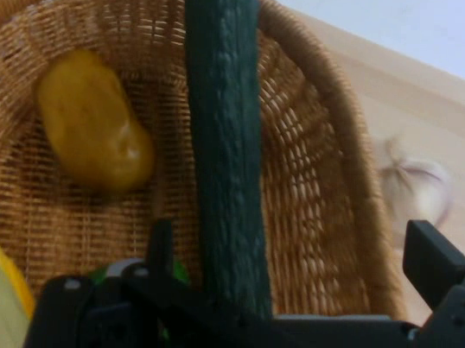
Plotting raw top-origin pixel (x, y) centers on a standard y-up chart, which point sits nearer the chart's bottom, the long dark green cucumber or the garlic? the long dark green cucumber
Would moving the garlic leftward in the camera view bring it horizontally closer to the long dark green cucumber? yes
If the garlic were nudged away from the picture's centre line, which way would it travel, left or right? right
